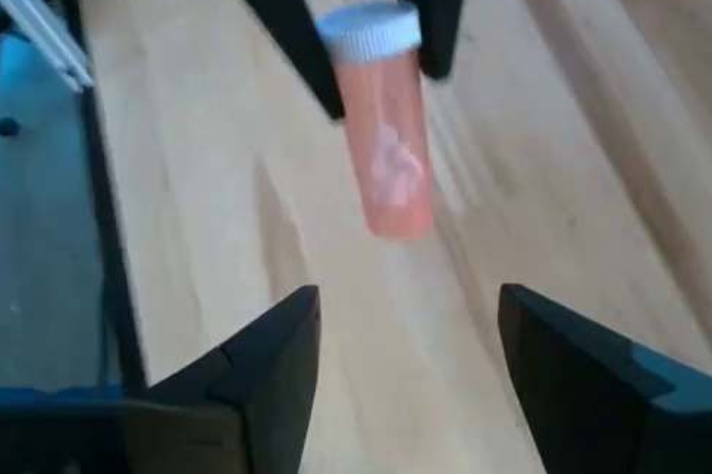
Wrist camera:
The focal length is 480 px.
Q: Is the gripper pointing at the pink medicine bottle seen at column 389, row 148 tightly enough, meaning within 1cm?
A: no
Q: remaining end effector advance to the pink medicine bottle seen at column 389, row 148?
A: ~2.6cm
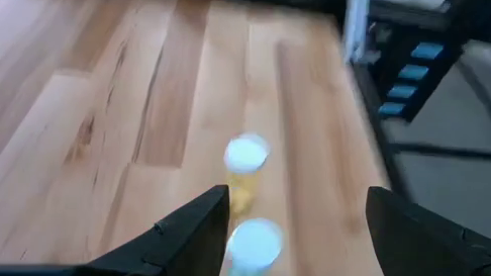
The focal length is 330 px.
Q: Is the gripper pointing at the yellow bottle seen at column 246, row 167 tightly enough, meaning within 2.8cm?
A: no
Q: remaining end effector advance to the yellow bottle seen at column 246, row 167?
A: ~9.3cm
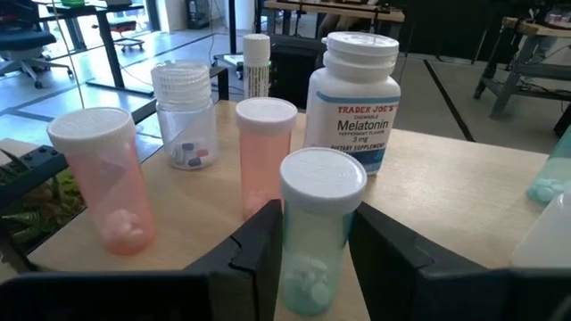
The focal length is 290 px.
Q: remaining end effector advance to the white labelled bottle?
A: ~6.0cm
